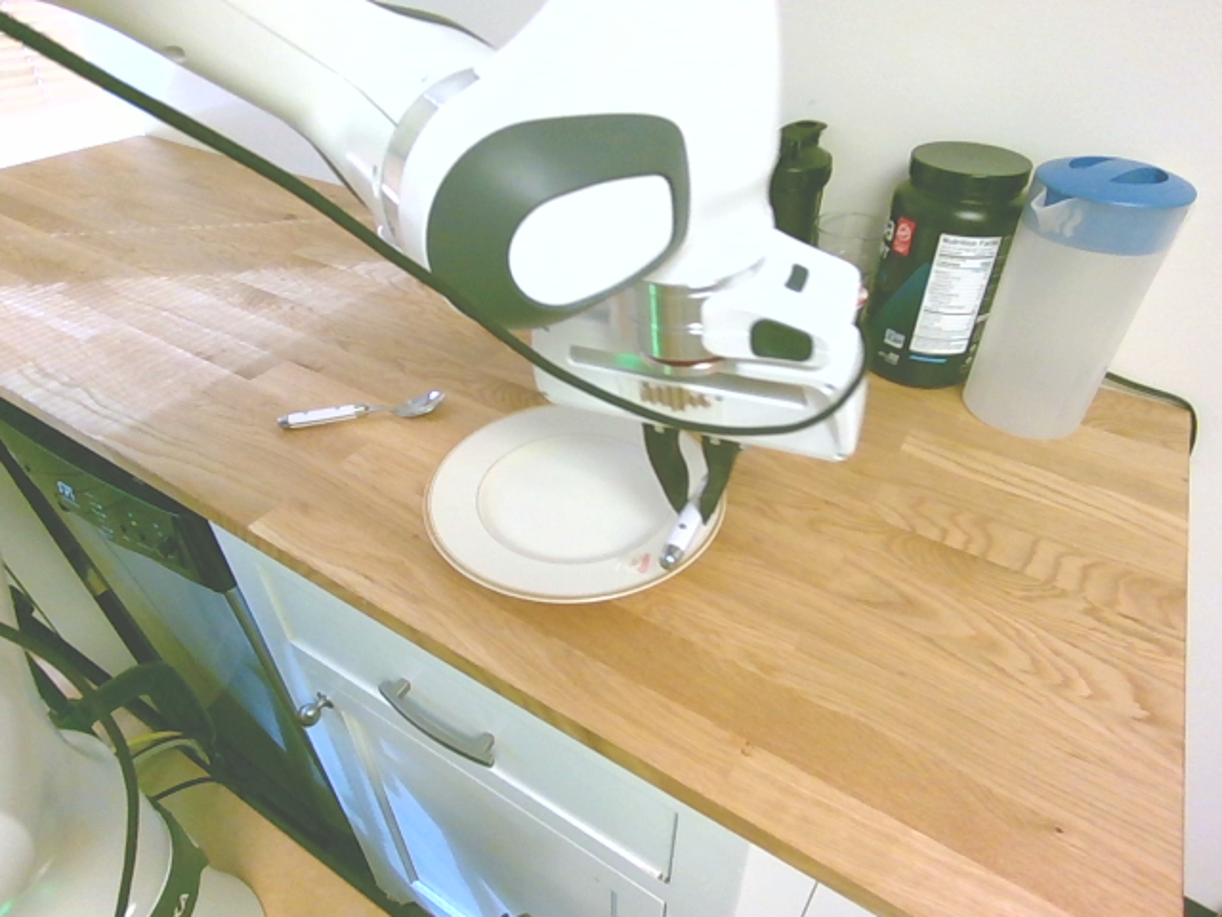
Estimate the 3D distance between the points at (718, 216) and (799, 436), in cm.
14.2
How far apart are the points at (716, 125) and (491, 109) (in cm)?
9.0
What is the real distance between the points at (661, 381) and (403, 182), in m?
0.194
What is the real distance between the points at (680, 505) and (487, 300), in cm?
26.7
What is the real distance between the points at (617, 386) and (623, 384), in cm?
0.5
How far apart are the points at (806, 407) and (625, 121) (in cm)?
19.1
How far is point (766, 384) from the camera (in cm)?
40.2
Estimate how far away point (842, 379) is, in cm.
36.8
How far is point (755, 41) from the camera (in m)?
0.280
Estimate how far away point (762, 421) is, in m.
0.418
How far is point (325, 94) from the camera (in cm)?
31.8
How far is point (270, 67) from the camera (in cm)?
30.0
